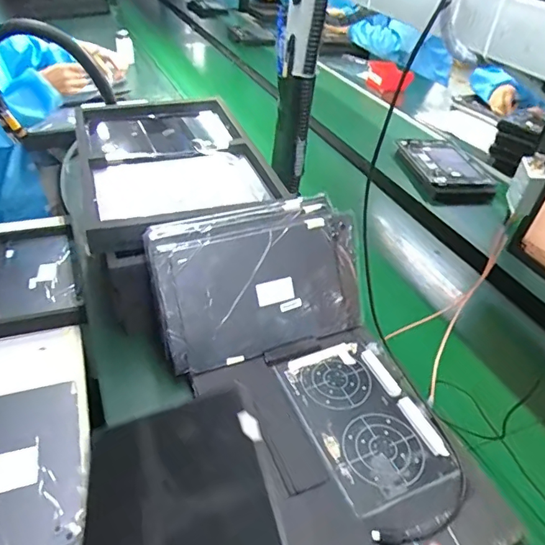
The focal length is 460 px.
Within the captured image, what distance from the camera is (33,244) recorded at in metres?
0.97

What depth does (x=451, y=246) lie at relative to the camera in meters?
0.97

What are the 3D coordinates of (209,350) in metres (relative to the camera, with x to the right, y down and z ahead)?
(-0.082, 0.102, 0.601)

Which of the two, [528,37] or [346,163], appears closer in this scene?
[528,37]

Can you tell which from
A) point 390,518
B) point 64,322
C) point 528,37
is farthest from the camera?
point 64,322

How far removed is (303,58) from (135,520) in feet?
2.02

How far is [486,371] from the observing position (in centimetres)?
69.9

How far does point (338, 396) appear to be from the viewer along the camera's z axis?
587 millimetres

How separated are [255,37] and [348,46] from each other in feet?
1.34

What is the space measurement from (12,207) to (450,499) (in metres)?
1.21

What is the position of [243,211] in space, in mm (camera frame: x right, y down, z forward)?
(-39, -79, 602)

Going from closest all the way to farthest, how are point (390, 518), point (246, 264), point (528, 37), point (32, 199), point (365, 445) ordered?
point (528, 37), point (390, 518), point (365, 445), point (246, 264), point (32, 199)

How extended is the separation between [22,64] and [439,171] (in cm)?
105.3

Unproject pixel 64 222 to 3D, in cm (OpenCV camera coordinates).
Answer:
(-47.2, -11.3, 102.7)

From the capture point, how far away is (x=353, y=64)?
1.88m

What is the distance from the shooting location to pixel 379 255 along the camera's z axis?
780 mm

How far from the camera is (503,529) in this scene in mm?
480

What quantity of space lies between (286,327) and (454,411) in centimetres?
24.5

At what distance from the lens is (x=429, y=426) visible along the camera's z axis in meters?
0.56

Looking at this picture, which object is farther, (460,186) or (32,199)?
(32,199)

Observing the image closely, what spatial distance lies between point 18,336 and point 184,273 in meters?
0.42

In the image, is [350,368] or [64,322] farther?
[64,322]

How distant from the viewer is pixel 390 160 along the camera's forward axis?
121.6cm
